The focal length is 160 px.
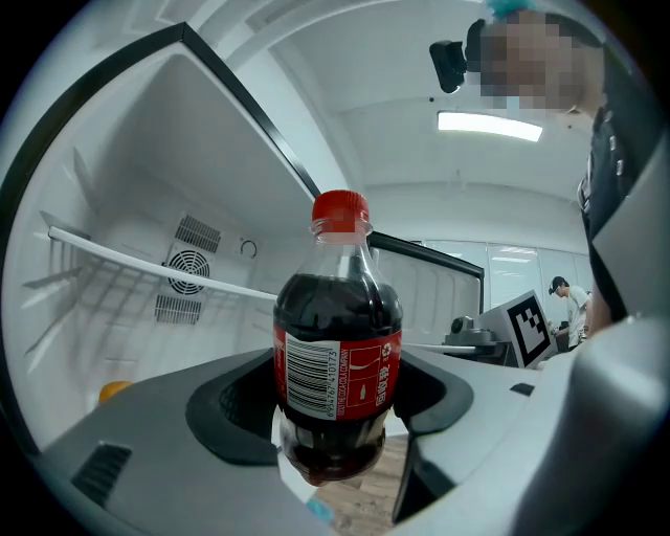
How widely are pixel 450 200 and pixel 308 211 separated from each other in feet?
9.76

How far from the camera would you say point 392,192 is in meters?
2.58

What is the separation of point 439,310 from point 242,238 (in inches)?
19.45

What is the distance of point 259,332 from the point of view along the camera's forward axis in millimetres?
339

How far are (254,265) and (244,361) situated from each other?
349mm

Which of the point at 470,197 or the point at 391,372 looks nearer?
the point at 391,372

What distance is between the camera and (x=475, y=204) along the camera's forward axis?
2018 millimetres

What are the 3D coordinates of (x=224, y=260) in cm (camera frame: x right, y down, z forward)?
(-23.7, -1.9, 30.1)

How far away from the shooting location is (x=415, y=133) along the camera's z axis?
5.120 feet

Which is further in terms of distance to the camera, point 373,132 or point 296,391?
point 373,132

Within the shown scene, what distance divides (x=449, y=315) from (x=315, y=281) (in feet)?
1.31

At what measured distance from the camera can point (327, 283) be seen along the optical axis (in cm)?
7.2

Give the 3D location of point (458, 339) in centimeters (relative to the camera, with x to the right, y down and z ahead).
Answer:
(13.6, 7.9, 14.0)

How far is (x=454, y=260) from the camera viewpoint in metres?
0.36

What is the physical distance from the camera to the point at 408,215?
242.8cm

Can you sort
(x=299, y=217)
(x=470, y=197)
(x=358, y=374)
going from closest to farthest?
1. (x=358, y=374)
2. (x=299, y=217)
3. (x=470, y=197)

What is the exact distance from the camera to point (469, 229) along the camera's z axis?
6.679ft

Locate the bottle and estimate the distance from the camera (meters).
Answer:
[337,357], 0.060 meters
